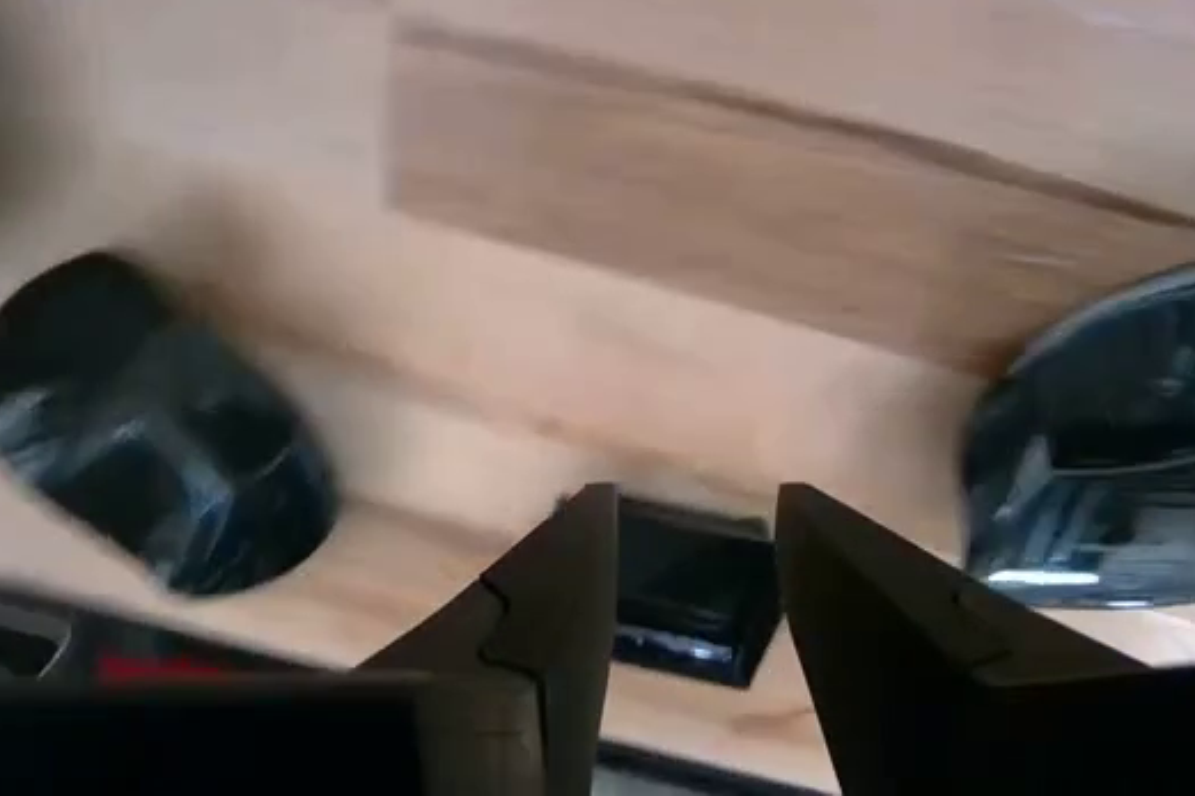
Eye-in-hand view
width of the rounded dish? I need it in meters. Roughly 0.085 m.
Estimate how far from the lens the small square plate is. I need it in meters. Roughly 0.201 m.
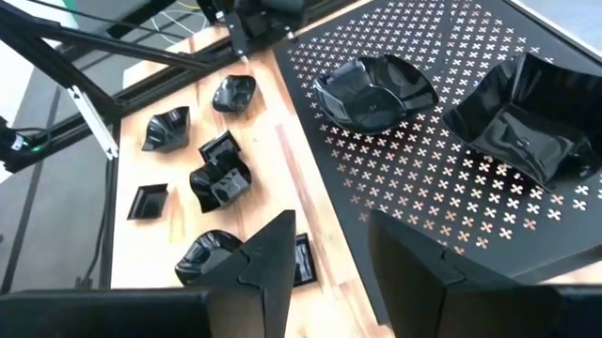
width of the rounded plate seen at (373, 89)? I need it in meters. Roughly 0.084 m.
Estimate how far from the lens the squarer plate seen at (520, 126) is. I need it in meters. Roughly 0.224 m.
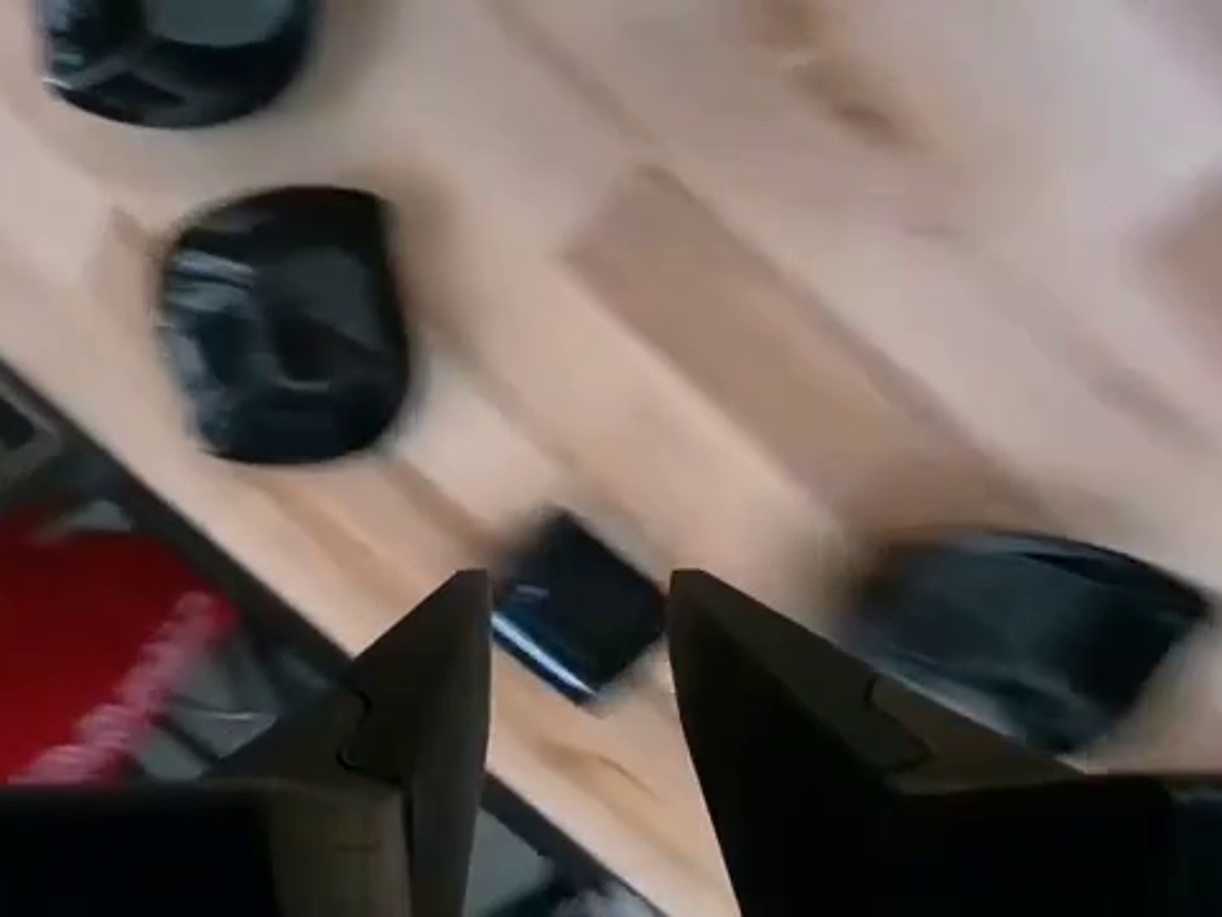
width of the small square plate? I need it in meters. Roughly 0.057 m.
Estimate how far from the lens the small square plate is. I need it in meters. Roughly 0.282 m.
